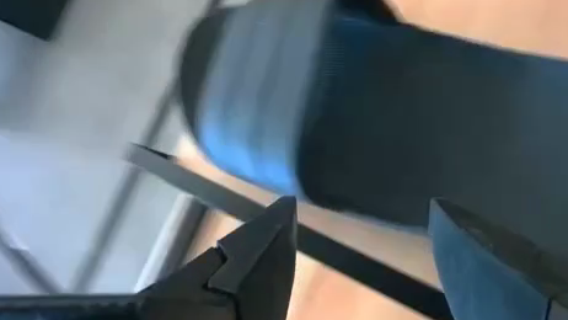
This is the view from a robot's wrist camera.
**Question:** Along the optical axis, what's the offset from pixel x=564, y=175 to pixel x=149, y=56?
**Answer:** That's about 177.4 centimetres.

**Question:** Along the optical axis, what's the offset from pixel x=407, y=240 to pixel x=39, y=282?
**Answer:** That's about 175.6 centimetres.

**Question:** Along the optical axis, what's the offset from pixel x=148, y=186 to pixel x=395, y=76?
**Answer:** That's about -154.6 centimetres.

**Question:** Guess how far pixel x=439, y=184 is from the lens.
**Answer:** 14.6 centimetres or so.

